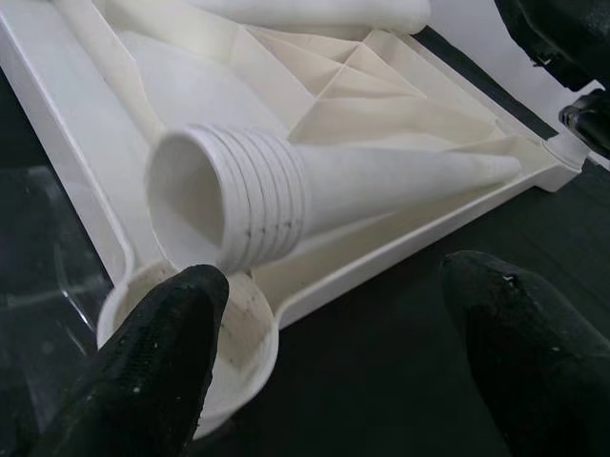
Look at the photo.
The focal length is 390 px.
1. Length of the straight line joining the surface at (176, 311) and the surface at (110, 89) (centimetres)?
Around 21.2 centimetres.
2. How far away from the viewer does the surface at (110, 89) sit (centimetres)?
Around 23.2 centimetres.
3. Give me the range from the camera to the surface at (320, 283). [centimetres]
Around 16.8 centimetres.
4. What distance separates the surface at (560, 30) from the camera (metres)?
Around 0.133 metres.
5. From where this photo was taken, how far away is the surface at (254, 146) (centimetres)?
Around 11.1 centimetres.
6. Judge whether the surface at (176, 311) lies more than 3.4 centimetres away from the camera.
Yep.
